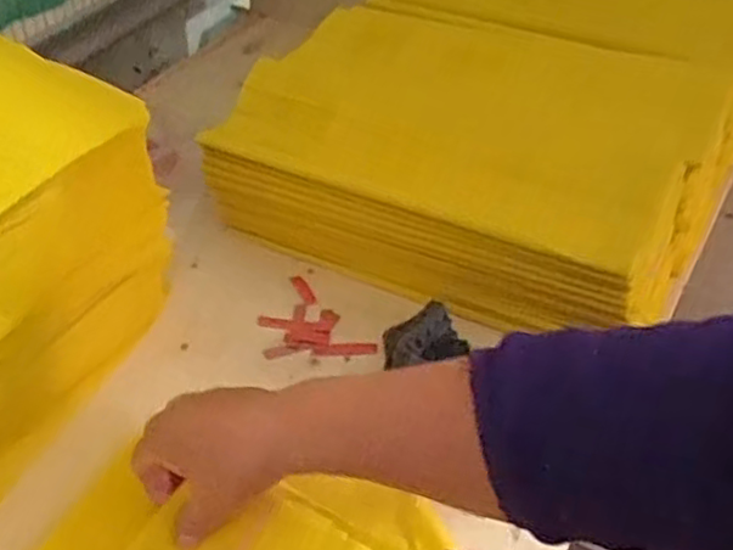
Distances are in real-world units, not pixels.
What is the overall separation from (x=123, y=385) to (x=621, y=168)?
479 mm

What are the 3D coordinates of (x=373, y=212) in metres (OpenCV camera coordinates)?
(0.003, -0.049, 0.640)

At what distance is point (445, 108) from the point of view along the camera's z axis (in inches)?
30.32

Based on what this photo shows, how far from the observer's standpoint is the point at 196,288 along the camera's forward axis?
2.230ft

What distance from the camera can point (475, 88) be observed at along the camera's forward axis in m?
0.760

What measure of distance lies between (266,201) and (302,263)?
66 mm

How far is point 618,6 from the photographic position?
856mm

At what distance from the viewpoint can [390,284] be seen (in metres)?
0.693

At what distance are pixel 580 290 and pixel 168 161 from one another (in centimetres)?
40.1

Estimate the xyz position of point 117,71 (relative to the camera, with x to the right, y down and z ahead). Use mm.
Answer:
(-348, -283, 1072)

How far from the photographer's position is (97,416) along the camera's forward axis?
0.573m

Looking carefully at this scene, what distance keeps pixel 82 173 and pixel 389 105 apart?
14.19 inches

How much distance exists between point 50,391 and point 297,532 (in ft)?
0.692

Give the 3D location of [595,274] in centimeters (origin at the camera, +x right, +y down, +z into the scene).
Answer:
(15.4, 0.1, 58.3)

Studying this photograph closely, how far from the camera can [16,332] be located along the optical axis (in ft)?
1.625

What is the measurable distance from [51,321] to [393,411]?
26.8 centimetres

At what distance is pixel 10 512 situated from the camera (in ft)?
1.666

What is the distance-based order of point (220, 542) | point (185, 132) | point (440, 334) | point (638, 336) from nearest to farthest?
point (638, 336), point (220, 542), point (440, 334), point (185, 132)

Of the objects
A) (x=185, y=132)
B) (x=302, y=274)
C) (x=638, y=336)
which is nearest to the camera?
(x=638, y=336)

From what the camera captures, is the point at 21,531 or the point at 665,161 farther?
the point at 665,161

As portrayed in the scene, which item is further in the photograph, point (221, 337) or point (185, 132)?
point (185, 132)

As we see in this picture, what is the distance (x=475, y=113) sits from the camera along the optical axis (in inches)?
30.53

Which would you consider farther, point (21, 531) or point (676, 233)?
point (676, 233)
